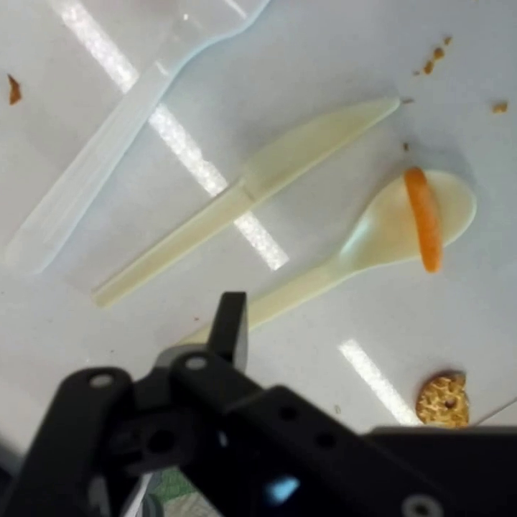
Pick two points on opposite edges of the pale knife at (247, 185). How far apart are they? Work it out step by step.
Real size ≈ 13.2 cm
Edges: (103, 283), (373, 100)
Apparent size = √((373 − 103)² + (283 − 100)²) = 326 px
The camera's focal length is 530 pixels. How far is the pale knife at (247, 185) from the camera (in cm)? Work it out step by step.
Depth = focal length × real size / apparent size = 530 × 13.2 / 326 = 21.5 cm
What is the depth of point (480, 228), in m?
0.216
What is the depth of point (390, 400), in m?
0.258
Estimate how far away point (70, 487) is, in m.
0.080
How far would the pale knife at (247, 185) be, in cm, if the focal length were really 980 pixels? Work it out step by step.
Depth = focal length × real size / apparent size = 980 × 13.2 / 326 = 39.7 cm
